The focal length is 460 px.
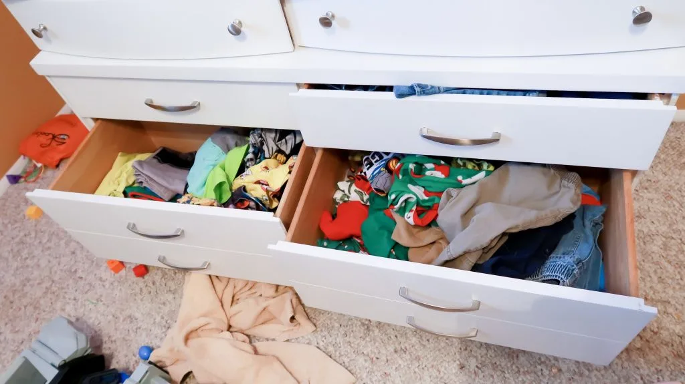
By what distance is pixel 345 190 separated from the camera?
1039 mm

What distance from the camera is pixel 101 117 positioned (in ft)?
3.57

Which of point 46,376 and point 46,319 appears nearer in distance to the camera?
point 46,376

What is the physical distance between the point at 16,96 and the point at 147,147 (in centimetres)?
61

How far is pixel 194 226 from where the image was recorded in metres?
0.92

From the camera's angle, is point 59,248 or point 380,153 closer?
point 380,153

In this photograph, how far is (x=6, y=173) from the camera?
1.55 metres

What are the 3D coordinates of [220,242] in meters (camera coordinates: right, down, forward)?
(-0.26, 0.11, 0.96)

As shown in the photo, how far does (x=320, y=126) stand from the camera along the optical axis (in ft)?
2.71

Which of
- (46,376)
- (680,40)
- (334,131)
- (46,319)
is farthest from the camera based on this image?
(46,319)

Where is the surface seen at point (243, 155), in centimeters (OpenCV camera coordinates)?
(-23, -8, 105)

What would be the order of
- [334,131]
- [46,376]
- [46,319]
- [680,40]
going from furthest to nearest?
1. [46,319]
2. [46,376]
3. [334,131]
4. [680,40]

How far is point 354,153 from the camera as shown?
1082mm

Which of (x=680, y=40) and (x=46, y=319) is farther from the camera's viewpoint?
(x=46, y=319)

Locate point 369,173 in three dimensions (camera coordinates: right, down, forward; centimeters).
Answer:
(6, -4, 97)

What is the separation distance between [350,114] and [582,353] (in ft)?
1.90

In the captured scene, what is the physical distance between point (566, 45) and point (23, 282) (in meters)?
1.46

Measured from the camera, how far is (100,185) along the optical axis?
3.71 feet

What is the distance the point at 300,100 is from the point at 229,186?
0.33 metres

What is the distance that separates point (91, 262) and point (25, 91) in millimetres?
708

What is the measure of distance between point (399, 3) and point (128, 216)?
0.68 metres

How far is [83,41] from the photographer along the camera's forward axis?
894 millimetres

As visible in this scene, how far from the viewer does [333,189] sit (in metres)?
1.05
